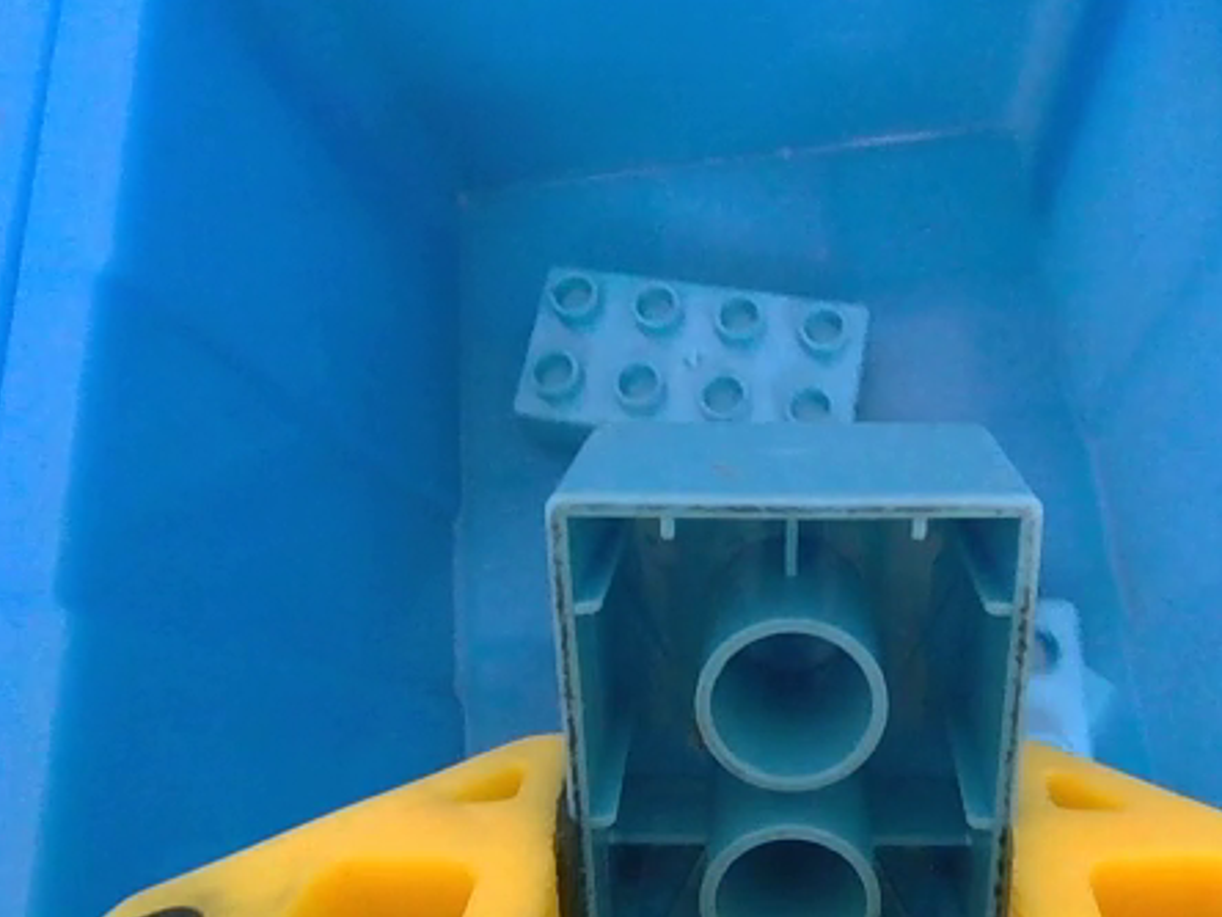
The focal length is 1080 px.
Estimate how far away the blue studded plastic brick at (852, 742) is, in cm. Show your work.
Real size ≈ 2.9 cm
Endpoints: (571, 742), (1014, 742)
Size in the image = 1014 − 571 = 443 px
Depth = focal length × real size ÷ size in the image = 1080 × 2.9 ÷ 443 = 7.1 cm
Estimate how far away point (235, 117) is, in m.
0.15
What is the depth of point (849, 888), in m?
0.08
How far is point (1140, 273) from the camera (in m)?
0.17
